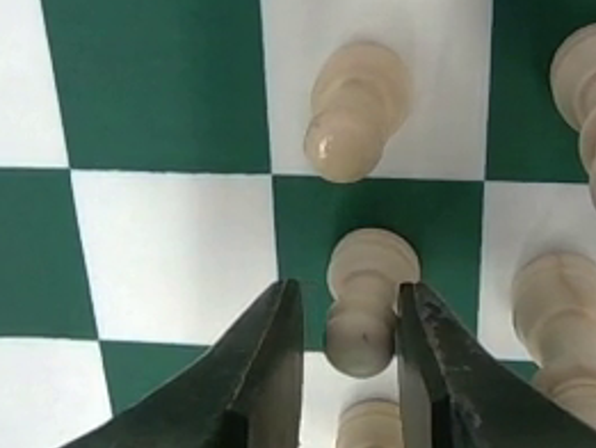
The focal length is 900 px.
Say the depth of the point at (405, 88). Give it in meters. 0.144 meters
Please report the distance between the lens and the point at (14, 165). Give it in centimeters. 16.5 centimeters
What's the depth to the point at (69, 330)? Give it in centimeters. 18.1 centimeters
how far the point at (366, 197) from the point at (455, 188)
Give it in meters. 0.016 meters
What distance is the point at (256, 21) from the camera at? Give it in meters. 0.146 meters
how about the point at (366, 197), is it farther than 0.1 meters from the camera yes
